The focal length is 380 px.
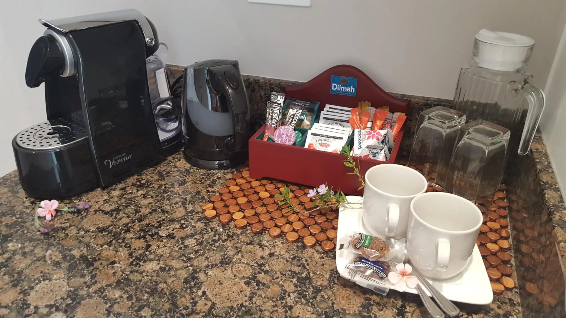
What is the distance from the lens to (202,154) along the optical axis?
0.88 m

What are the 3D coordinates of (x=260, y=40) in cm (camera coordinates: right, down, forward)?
(-6, -30, 95)

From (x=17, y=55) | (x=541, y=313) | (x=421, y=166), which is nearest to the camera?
(x=541, y=313)

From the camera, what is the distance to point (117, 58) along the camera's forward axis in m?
0.77

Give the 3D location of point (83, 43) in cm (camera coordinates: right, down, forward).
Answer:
(-37, -22, 71)

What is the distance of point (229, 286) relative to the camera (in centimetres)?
60

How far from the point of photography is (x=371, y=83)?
34.7 inches

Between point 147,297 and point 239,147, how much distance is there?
0.40 metres

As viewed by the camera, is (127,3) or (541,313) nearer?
(541,313)

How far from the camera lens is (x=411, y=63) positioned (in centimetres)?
87

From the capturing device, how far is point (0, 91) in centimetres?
131

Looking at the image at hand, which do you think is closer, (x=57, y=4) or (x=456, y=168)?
(x=456, y=168)

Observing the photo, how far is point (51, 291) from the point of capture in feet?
1.92

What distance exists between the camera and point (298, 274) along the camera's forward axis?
0.62 metres

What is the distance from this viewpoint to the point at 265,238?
693mm

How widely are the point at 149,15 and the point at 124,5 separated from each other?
79mm

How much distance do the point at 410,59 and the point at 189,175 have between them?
1.87 ft

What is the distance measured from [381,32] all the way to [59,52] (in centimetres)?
66

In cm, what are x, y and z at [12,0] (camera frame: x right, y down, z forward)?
(-83, -48, 116)

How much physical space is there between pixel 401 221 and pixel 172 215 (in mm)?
431

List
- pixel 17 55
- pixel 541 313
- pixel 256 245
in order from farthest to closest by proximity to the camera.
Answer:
1. pixel 17 55
2. pixel 256 245
3. pixel 541 313

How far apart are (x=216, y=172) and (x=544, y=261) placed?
638 millimetres

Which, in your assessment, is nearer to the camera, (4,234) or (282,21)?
(4,234)
